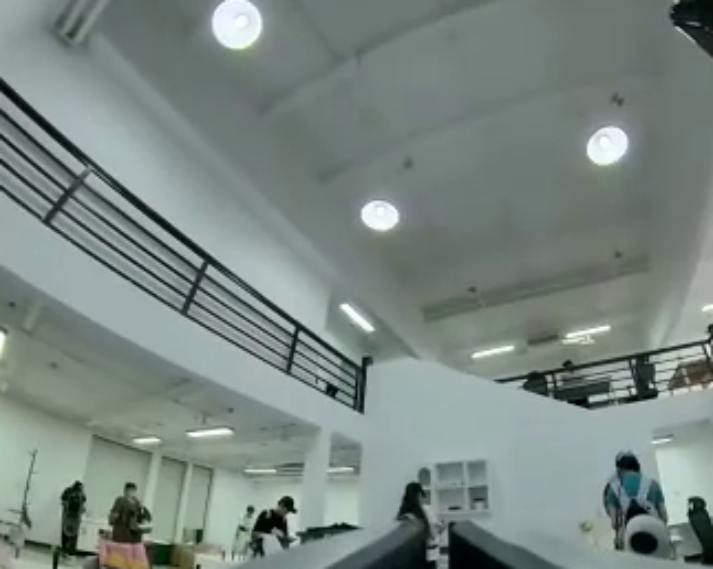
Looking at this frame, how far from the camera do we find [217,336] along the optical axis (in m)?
3.468

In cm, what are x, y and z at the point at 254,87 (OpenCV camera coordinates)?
(-149.4, -280.4, 464.3)

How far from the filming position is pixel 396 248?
686.9 centimetres

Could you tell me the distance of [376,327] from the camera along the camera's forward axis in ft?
23.736

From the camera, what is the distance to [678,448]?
3.673 m

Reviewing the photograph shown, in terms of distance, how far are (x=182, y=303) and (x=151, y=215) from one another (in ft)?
3.061

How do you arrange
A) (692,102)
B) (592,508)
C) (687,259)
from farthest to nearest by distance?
(687,259), (692,102), (592,508)

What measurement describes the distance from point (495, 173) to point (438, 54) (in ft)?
6.940

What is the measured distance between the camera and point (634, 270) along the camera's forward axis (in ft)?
20.089

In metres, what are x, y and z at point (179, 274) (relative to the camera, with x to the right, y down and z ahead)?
(-1.770, -0.147, 3.344)

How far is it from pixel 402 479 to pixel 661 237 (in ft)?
23.070

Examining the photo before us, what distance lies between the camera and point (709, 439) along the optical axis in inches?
132.71

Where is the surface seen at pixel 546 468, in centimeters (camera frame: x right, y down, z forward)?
(221.5, 215.5, 310.2)

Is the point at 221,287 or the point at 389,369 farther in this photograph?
the point at 389,369

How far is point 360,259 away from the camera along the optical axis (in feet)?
21.326

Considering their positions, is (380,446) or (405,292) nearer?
(380,446)

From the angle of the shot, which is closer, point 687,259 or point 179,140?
point 179,140

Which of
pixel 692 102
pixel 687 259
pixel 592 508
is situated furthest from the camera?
pixel 687 259

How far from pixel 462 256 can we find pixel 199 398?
543.7 cm

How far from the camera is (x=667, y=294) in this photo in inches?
242.96

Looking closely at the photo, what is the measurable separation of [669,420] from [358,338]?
6.775m

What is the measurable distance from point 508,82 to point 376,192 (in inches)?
107.86

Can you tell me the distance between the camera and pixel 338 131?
5.168 m
